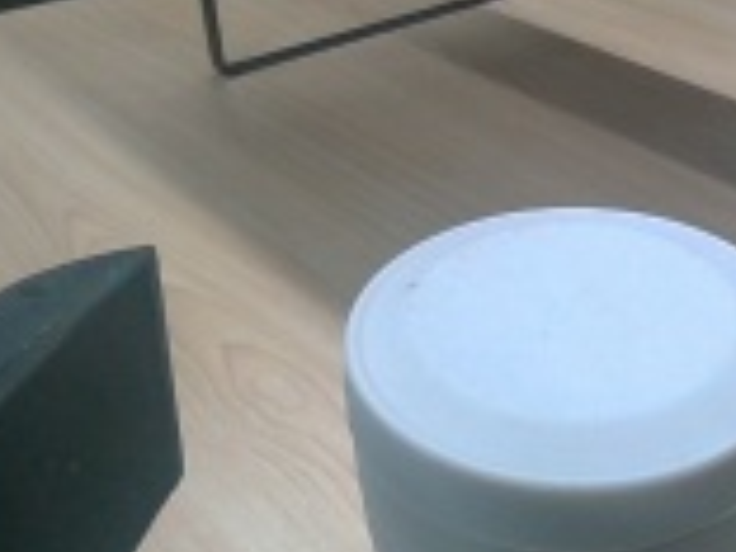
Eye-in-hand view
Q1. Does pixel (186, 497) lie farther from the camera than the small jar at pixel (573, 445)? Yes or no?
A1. yes

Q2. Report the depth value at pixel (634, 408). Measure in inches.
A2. 4.8 in

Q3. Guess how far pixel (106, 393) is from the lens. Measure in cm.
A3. 8.7 cm

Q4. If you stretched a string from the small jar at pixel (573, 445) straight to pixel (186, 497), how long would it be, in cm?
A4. 23.4 cm

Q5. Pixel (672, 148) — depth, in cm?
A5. 50.1 cm

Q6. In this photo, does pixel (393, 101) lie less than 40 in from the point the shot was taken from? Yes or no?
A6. yes

